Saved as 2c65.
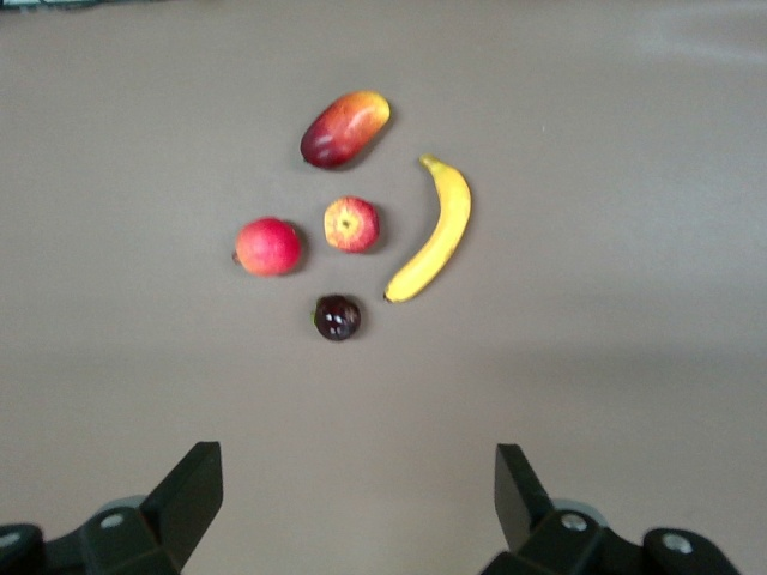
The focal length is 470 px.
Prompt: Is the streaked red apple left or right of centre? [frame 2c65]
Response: Left.

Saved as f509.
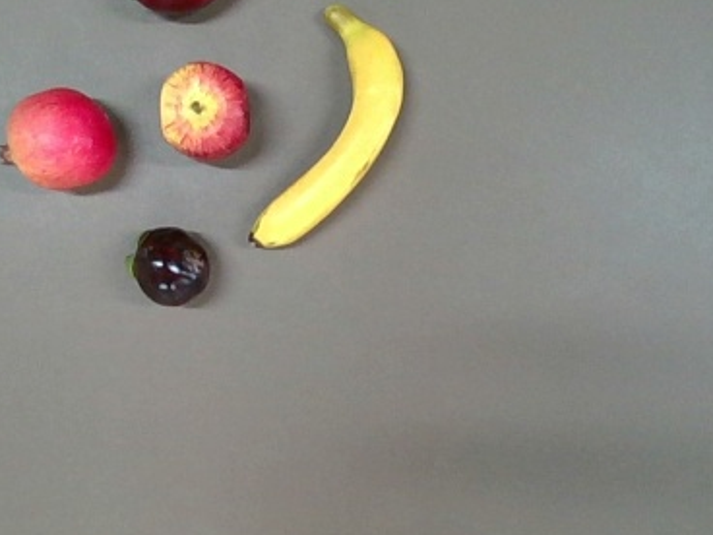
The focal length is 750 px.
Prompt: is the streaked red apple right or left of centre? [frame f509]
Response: Left.

